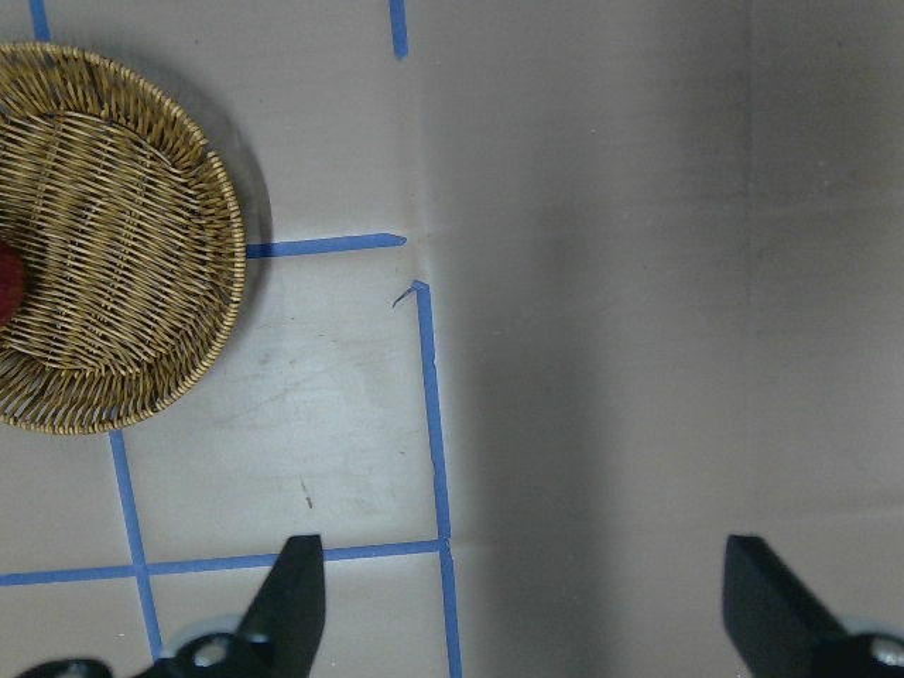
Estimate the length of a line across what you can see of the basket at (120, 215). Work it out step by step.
True span ≈ 22.8 cm
Opposite edges: (122, 67), (122, 425)
Span in pixels = 425 - 67 = 358 px
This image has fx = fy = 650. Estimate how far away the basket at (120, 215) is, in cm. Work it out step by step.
Depth = focal length · true span / span in pixels = 650 · 22.8 / 358 = 41.4 cm
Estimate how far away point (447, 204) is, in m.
0.455
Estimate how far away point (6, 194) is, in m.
0.437
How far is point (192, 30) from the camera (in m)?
0.430
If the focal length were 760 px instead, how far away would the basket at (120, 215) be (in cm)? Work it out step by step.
Depth = focal length · true span / span in pixels = 760 · 22.8 / 358 = 48.4 cm
